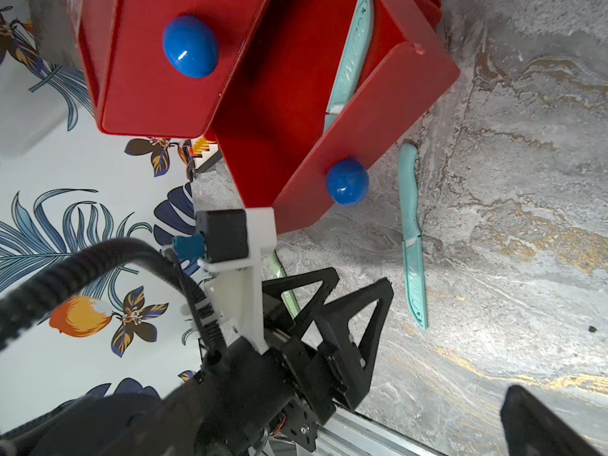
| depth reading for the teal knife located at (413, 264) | 315mm. |
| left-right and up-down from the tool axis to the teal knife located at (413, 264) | Right: 60mm / down: 84mm. |
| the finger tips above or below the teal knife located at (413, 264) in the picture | Below. |
